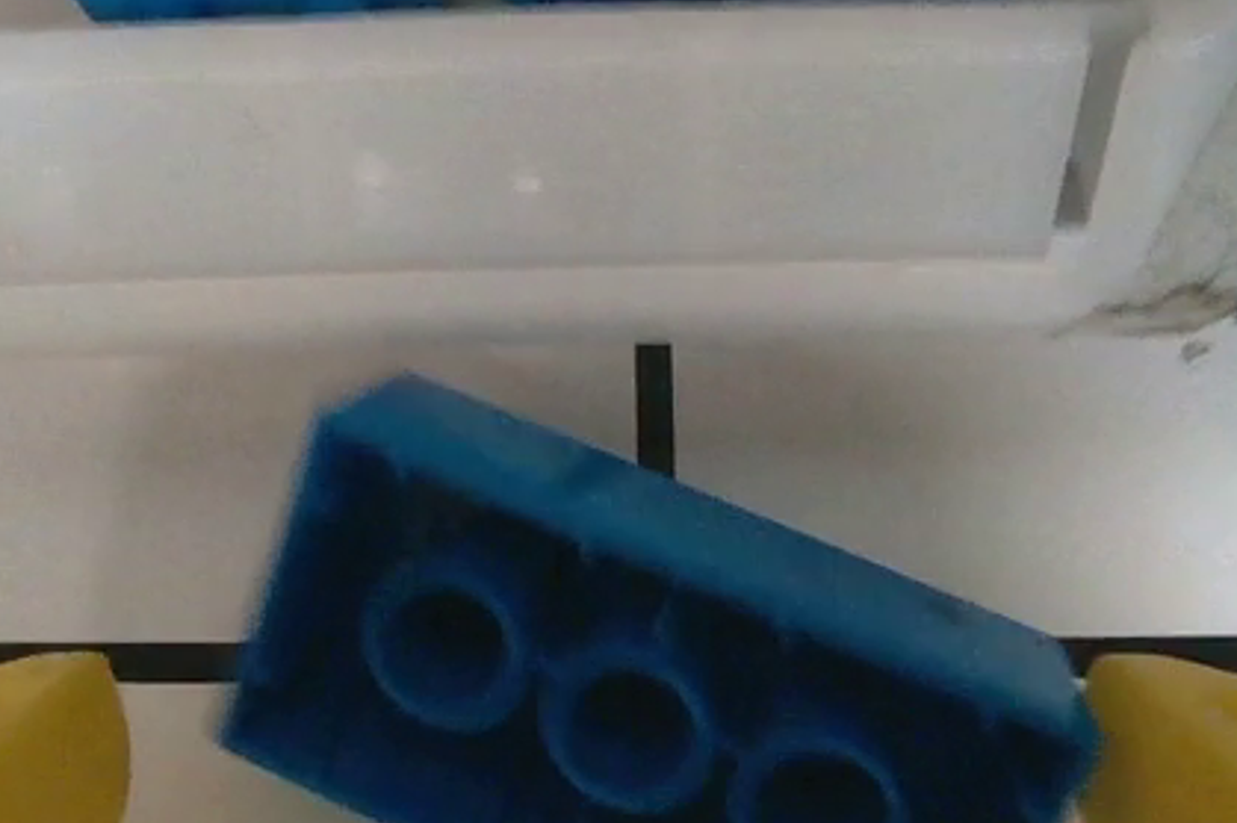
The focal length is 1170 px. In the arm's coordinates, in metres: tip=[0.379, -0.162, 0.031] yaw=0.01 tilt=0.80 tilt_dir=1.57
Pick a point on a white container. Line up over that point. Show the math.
White container: at (497, 166)
Where the gripper would land: (596, 715)
Error right in the picture ≈ -0.008 m
Error up in the picture ≈ 0.041 m
Picture right, in the arm's axes = (cos(yaw), sin(yaw)) = (cos(0.01), sin(0.01)) = (1.000, 0.010)
Picture up, in the arm's axes = (-sin(yaw), cos(yaw)) = (-0.010, 1.000)
Move = error right × picture right + error up × picture up = -0.008 × (1.000, 0.010) + 0.041 × (-0.010, 1.000) = (-0.008, 0.041) m
New position = tip + move = (0.379, -0.162) + (-0.008, 0.041) = (0.371, -0.121) m
Distance to move = √((-0.008)² + 0.041²) = 0.042 m
Lined up before moving (within 0.02 m)? 0.042 ≥ 0.02, so no
